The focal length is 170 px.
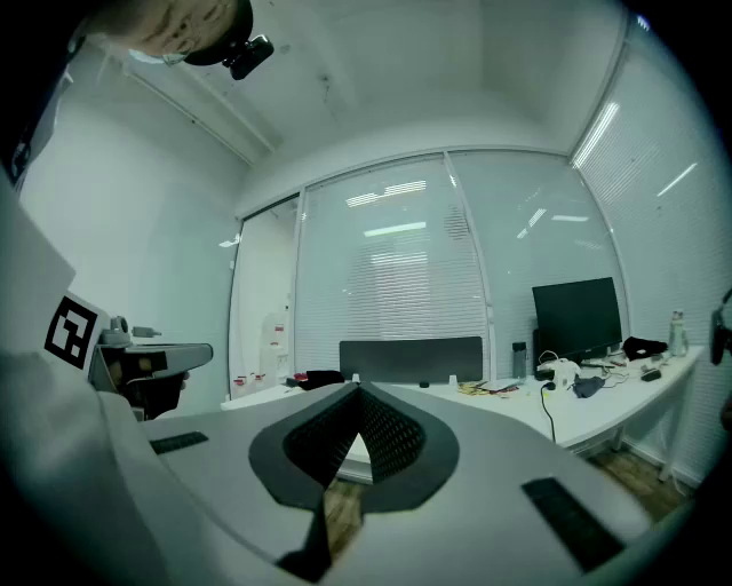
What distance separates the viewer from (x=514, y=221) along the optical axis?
0.82m

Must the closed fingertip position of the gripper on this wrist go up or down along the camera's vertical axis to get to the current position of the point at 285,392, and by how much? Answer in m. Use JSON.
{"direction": "down", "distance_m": 0.431}

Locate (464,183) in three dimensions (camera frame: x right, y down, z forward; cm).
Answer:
(69.5, -75.1, 95.9)

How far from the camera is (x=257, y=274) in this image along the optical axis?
1.48 metres

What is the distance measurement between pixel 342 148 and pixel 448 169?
1.01 m

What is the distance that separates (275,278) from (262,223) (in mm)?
703

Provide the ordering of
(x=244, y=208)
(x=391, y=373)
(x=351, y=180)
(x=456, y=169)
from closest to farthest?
(x=391, y=373) < (x=456, y=169) < (x=351, y=180) < (x=244, y=208)

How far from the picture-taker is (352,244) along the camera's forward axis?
3.764 ft

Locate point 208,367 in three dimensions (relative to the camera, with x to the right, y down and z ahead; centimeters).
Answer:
(-142.8, 68.8, 120.4)

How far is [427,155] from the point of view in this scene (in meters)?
1.08

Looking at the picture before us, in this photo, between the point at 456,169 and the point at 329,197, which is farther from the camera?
the point at 329,197

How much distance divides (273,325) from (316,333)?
1.613ft

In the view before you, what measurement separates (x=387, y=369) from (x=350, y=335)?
0.956ft

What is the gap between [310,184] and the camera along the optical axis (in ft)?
4.48

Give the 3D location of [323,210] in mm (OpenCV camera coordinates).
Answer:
(-324, -682, 1305)

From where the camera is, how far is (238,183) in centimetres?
164.4

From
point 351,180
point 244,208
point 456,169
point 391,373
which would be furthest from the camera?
point 244,208

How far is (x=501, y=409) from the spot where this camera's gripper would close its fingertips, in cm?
67.2

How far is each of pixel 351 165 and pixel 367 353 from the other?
146.2cm

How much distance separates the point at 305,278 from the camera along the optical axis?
1213mm

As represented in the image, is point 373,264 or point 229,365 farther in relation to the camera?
point 229,365

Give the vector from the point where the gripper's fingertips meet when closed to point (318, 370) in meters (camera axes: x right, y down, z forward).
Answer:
(-0.279, 0.441, 0.935)

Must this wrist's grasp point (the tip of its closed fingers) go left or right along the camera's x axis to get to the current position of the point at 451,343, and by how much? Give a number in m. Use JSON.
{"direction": "right", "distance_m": 0.455}

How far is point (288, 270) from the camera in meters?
1.37

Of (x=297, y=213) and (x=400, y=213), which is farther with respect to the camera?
(x=297, y=213)

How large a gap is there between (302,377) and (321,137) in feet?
7.54

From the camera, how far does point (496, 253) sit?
0.83 m
